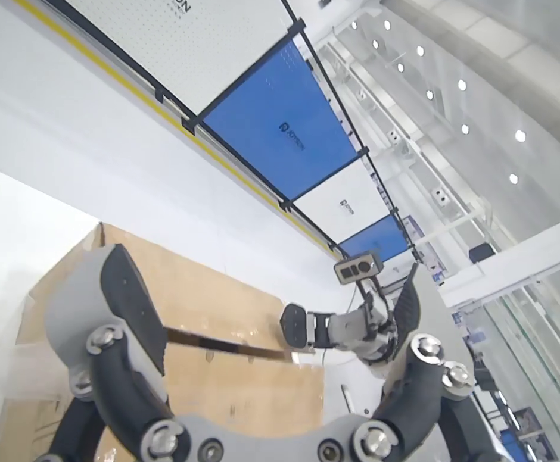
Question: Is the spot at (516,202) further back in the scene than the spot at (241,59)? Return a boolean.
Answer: true

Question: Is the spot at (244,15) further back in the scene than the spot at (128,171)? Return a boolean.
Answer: true

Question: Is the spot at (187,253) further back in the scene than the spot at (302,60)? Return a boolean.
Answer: false

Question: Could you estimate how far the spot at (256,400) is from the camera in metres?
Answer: 0.32 metres

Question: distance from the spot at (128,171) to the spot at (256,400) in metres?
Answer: 1.59 metres

